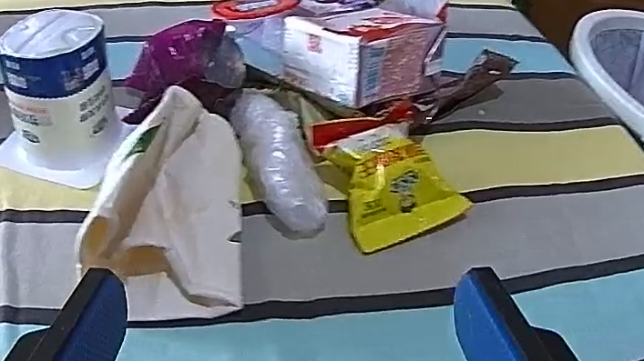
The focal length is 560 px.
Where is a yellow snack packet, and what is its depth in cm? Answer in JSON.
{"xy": [399, 195], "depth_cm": 22.5}
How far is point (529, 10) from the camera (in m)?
1.293
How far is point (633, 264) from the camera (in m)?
0.213
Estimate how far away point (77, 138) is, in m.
0.237
